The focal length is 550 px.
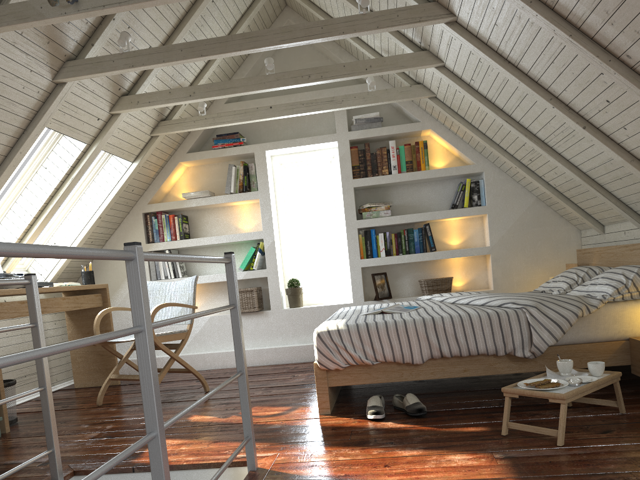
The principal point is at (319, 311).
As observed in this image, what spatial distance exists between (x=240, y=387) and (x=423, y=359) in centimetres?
101

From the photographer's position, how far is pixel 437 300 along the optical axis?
11.6ft

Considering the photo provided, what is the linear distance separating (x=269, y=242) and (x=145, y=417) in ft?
11.2

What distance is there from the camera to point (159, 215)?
15.5ft

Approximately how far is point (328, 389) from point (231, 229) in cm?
248

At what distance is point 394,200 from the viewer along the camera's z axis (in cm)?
465

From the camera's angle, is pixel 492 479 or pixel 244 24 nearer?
pixel 492 479

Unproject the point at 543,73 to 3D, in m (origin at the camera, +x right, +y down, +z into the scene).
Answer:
(1.04, -1.11, 2.55)

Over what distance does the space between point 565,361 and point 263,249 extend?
2878 mm

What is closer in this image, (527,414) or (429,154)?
(527,414)

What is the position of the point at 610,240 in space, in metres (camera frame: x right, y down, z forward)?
(1.97, -0.48, 3.71)

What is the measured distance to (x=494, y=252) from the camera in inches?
173

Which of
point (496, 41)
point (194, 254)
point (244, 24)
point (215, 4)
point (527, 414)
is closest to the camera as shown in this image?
point (527, 414)

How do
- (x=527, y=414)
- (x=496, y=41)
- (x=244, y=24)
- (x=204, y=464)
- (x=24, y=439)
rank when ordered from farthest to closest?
(x=244, y=24) → (x=24, y=439) → (x=496, y=41) → (x=527, y=414) → (x=204, y=464)

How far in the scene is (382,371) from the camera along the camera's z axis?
2.75m

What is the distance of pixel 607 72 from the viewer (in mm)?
2115

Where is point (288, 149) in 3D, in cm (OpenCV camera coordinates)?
(-26, -135, 458)

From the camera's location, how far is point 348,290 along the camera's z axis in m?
4.76

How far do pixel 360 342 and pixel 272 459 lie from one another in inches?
30.6

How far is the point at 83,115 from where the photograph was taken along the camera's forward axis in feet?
10.9

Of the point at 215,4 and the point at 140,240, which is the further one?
the point at 140,240

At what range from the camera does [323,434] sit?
2.45m

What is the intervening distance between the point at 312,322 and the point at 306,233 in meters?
0.85
